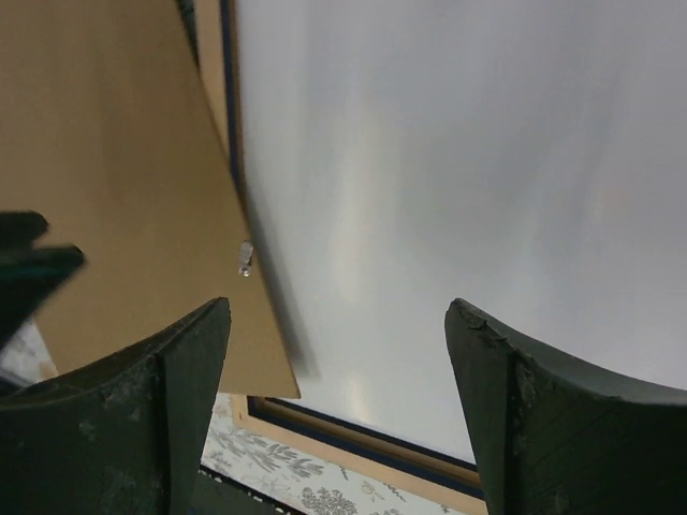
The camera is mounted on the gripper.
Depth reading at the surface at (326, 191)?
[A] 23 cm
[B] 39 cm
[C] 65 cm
[A]
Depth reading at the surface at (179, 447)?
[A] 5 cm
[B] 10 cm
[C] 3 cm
[B]
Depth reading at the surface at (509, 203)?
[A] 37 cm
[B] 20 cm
[B]
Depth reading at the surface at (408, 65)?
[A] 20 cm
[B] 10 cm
[A]
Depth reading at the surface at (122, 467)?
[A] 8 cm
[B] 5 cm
[A]
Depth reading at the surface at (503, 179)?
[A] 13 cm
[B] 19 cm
[B]
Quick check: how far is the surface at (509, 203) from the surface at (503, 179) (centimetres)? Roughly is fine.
1 cm
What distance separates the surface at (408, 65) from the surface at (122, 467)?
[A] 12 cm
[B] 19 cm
[B]
